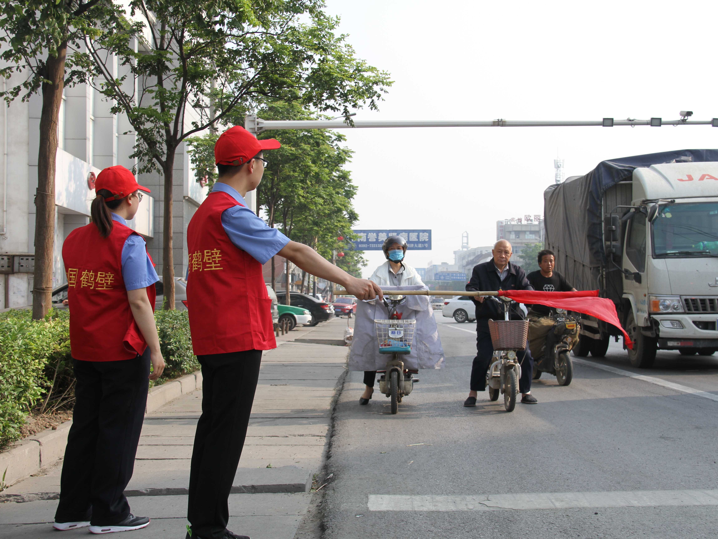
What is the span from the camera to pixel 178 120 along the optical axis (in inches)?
472

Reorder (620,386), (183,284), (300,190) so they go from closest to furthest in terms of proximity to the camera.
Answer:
(620,386) < (183,284) < (300,190)

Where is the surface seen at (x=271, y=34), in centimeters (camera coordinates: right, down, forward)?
(-151, -404, 1190)

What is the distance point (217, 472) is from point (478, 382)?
16.3 feet

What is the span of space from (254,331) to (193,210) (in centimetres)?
2977

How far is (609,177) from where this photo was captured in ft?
37.4

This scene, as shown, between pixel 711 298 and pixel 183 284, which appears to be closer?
pixel 711 298

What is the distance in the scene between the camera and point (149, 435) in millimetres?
5913

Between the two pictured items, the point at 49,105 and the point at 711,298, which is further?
the point at 711,298

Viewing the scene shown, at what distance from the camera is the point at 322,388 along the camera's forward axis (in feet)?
29.9

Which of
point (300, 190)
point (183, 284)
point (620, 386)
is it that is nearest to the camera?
point (620, 386)

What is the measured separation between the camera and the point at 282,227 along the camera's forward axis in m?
31.2

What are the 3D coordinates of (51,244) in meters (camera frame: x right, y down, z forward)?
(-3.07, -0.25, 6.90)

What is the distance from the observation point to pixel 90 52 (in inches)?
416

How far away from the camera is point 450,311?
127ft

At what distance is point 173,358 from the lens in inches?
327

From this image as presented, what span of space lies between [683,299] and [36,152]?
49.5 ft

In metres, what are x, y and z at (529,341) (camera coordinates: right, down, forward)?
(2.31, 0.97, 9.32)

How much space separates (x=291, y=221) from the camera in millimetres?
31119

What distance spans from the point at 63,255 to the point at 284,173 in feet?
70.5

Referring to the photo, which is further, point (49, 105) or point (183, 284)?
point (183, 284)

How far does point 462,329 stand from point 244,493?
24221 millimetres

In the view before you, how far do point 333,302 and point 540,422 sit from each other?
58380 millimetres
